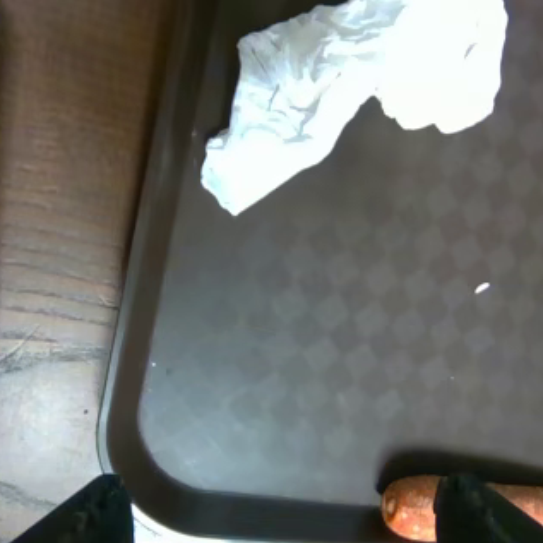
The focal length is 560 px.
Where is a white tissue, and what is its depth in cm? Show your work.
Position in the image: (406, 50)
Edges: (224, 130), (505, 25)
Span in pixels = √((505 − 224)² + (130 − 25)²) = 300 px
Physical span ≈ 9.7 cm
Depth = focal length × physical span / span in pixels = 560 × 9.7 / 300 = 18.1 cm
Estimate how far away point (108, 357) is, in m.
0.209
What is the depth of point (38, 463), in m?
0.210
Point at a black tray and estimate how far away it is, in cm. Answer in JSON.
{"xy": [322, 374], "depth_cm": 23.0}
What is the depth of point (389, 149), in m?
0.218
